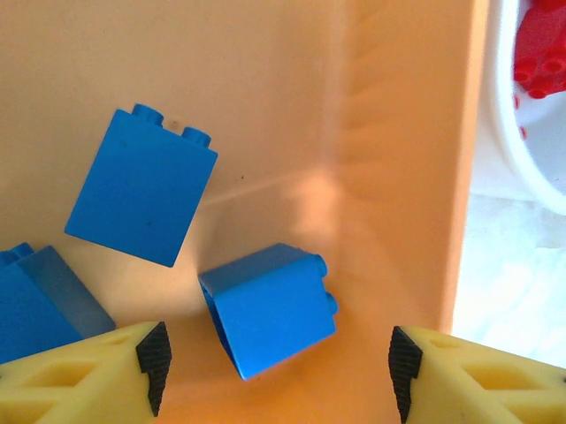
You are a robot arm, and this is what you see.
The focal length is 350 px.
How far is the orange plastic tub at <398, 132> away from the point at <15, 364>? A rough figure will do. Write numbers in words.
Thirteen centimetres.
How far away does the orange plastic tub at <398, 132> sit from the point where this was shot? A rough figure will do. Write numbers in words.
Thirteen centimetres.
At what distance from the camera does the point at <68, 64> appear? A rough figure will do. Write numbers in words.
Twelve centimetres.
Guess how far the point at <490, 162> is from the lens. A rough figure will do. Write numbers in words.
Twelve centimetres.
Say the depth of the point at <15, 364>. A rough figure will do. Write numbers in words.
Seven centimetres.
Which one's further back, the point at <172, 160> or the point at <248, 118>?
The point at <248, 118>.
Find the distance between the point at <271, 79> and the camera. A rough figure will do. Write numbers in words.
Fifteen centimetres.
